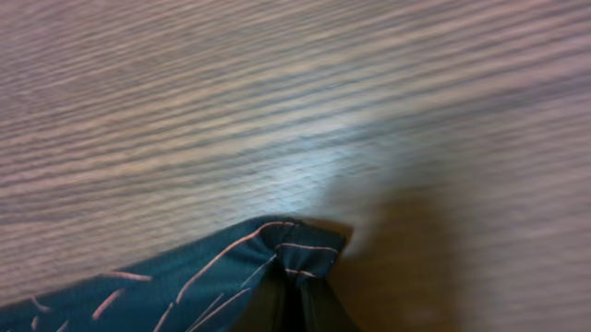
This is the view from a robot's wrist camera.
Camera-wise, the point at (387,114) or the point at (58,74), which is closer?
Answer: the point at (387,114)
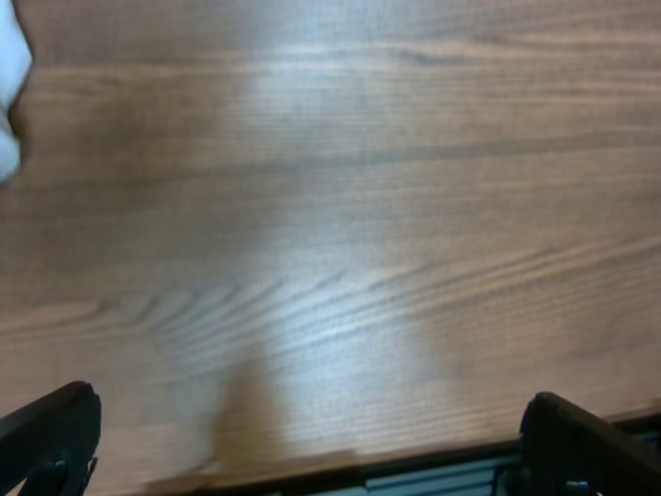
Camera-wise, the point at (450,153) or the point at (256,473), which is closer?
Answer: the point at (450,153)
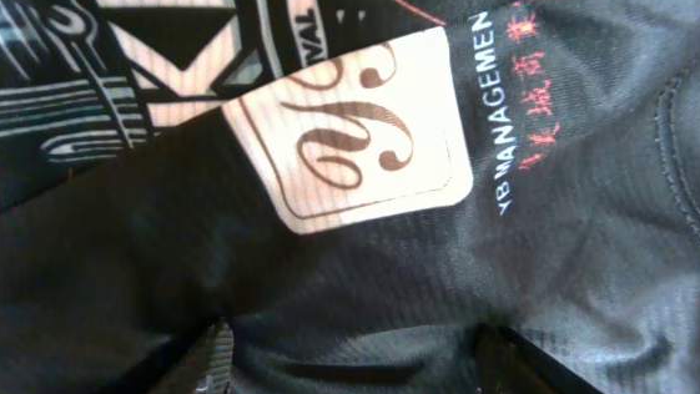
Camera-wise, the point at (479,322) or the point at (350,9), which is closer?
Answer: the point at (350,9)
